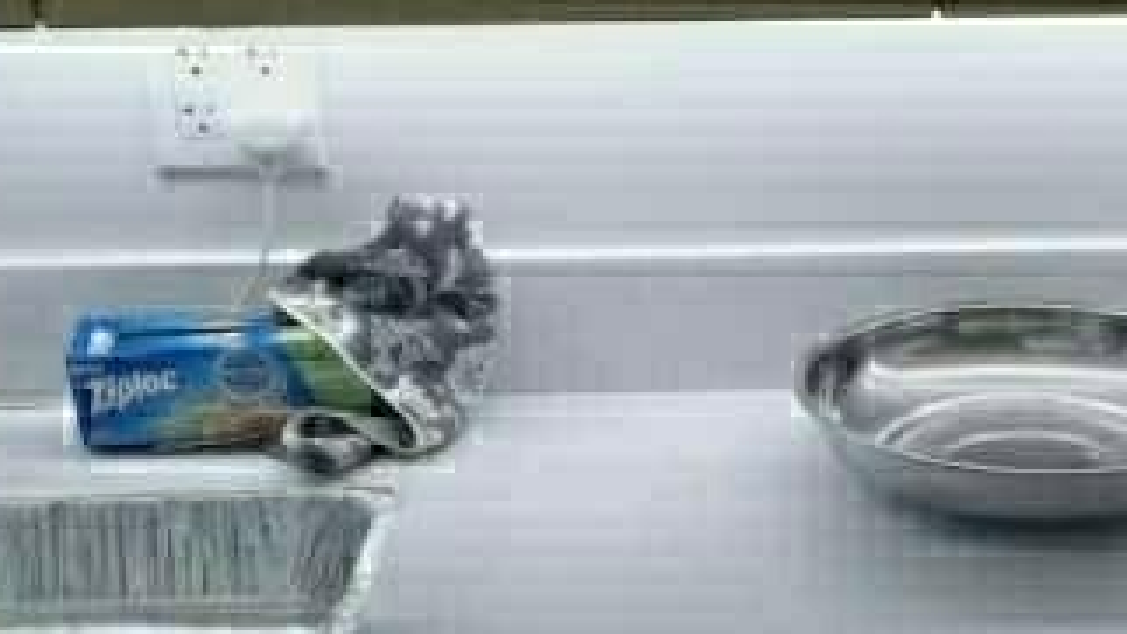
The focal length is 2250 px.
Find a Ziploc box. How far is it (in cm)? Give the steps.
Position in the image: (166, 380)
Edges: (71, 380), (362, 380)
Span in the image = 362 - 71 = 291 px
Real span ≈ 17.6 cm
Depth = focal length * real span / span in the image = 2250 * 17.6 / 291 = 136.1 cm
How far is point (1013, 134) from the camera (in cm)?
145.3
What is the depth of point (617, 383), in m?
1.49
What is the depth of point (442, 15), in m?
1.08
